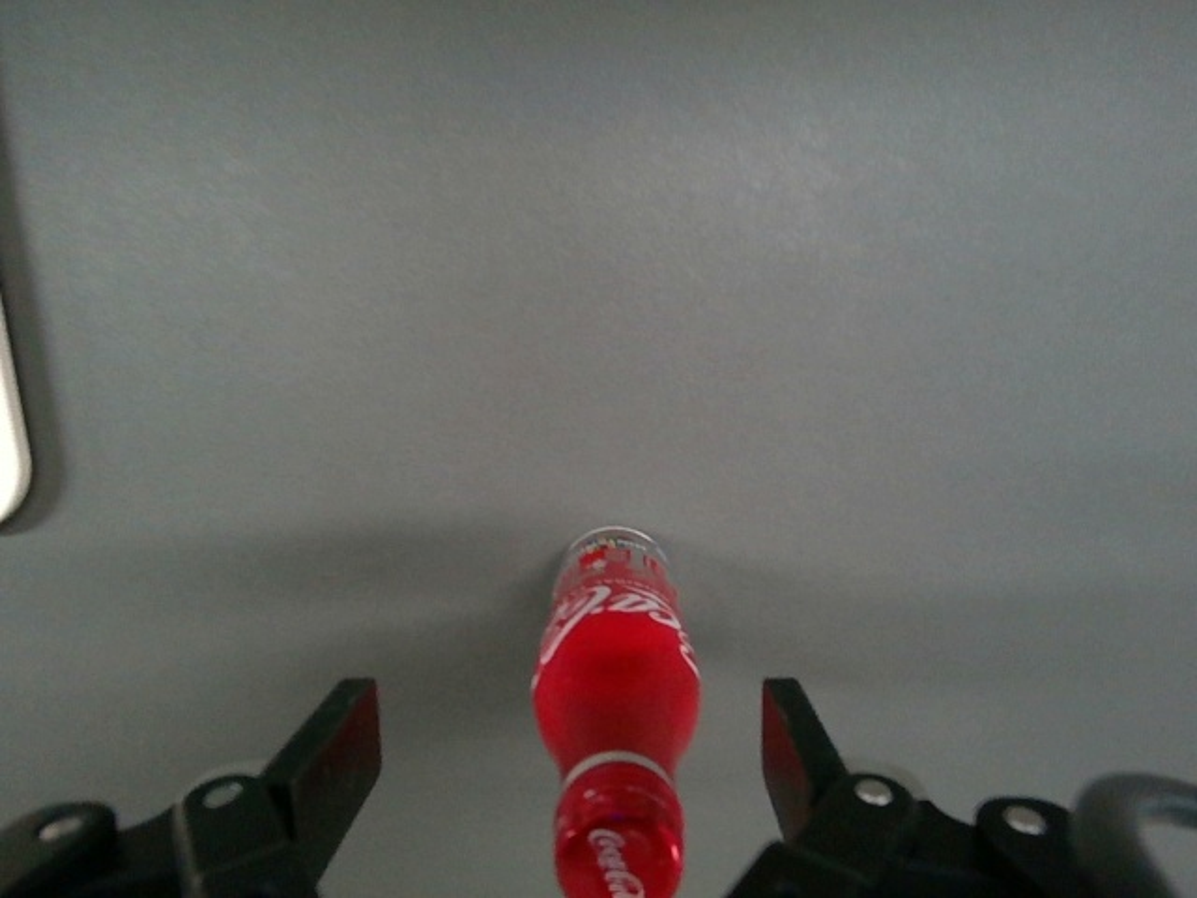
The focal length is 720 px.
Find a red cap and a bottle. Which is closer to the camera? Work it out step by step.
Red cap: at (618, 812), depth ~ 14.5 cm
Bottle: at (618, 672), depth ~ 19.3 cm
Compare the depths: 14.5 < 19.3
Closer: red cap
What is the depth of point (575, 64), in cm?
29.9
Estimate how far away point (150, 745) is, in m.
0.34
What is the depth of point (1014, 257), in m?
0.31
